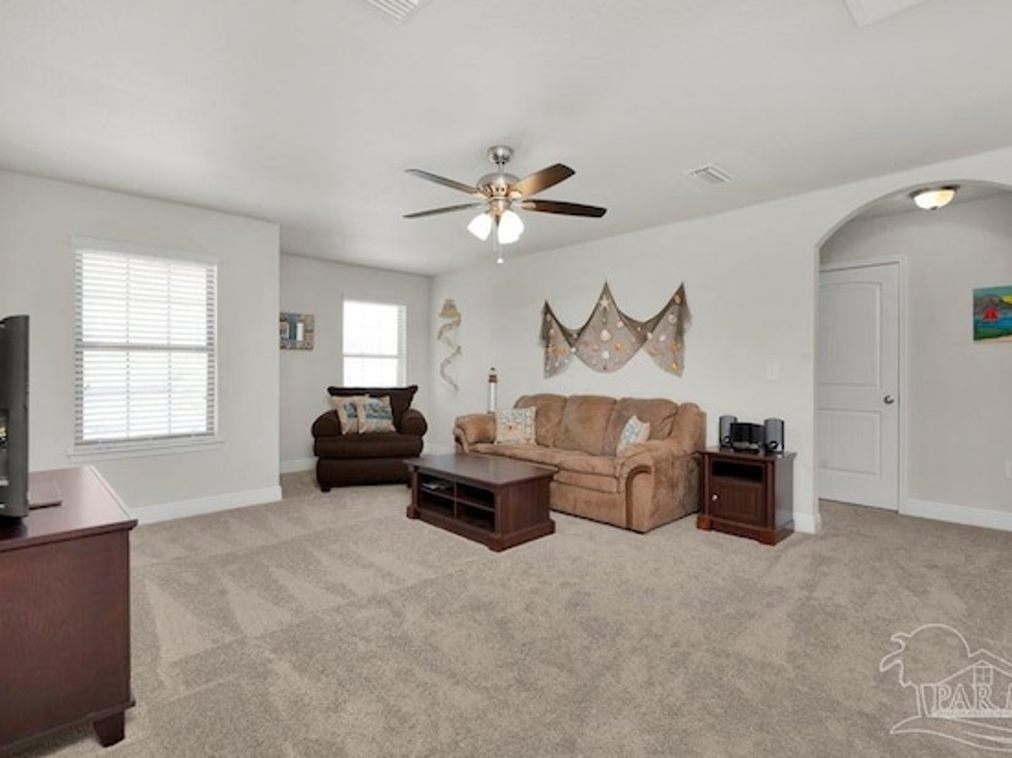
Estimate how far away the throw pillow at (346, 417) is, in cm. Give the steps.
Opposite edges: (346, 396), (346, 434)
Real size ≈ 38.4 cm
Size in pixels = 434 - 396 = 38 px
Focal length ≈ 530 px
Distance from the camera = focal length · real size / size in pixels = 530 · 38.4 / 38 = 535.6 cm
